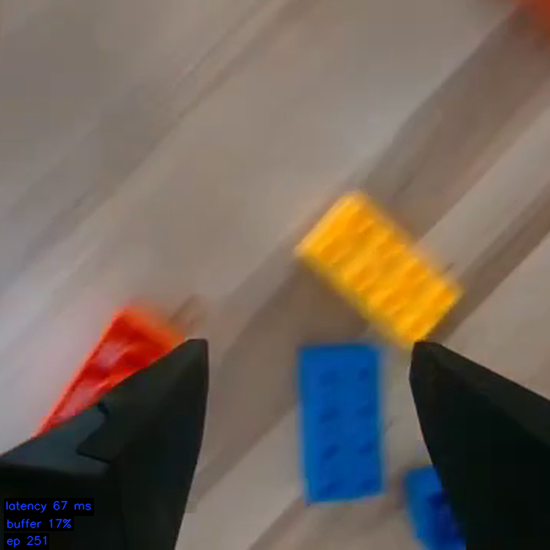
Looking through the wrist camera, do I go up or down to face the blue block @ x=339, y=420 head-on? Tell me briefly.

Down.

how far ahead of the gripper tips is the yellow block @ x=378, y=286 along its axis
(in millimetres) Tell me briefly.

94 millimetres.

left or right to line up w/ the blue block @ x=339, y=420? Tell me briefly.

Hmm, right.

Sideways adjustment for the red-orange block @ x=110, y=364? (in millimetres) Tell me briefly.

76 millimetres left, more or less.

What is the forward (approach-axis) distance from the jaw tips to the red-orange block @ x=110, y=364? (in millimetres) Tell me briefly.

78 millimetres.

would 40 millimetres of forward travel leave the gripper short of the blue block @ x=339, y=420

Yes.

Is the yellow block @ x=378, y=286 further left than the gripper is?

No.

